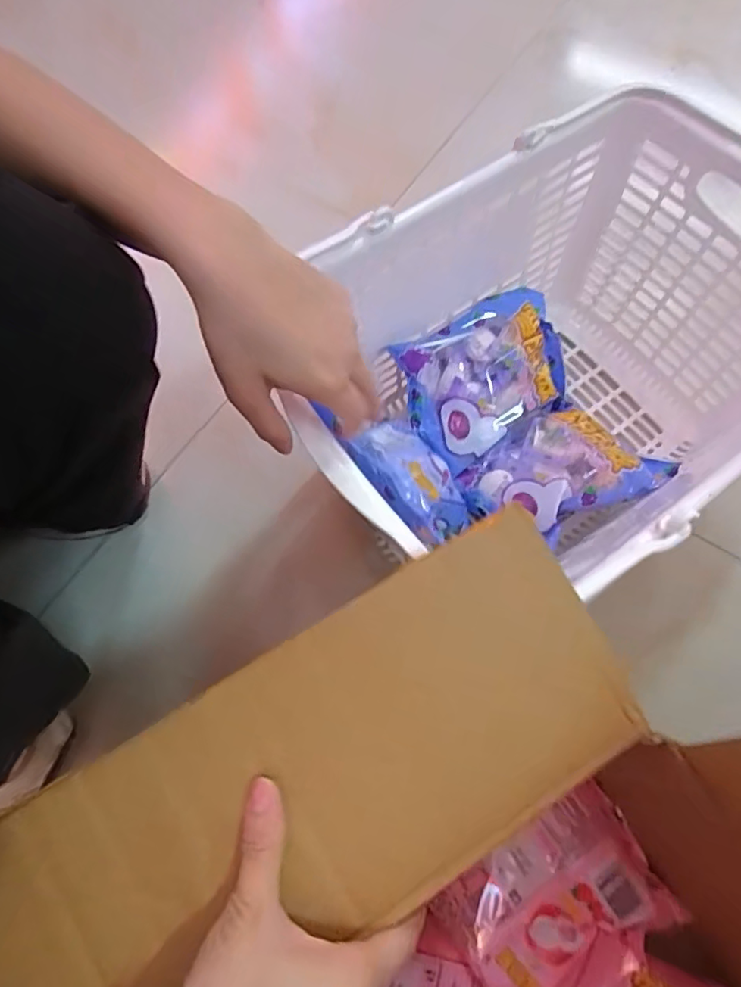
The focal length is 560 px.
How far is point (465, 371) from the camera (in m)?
0.544
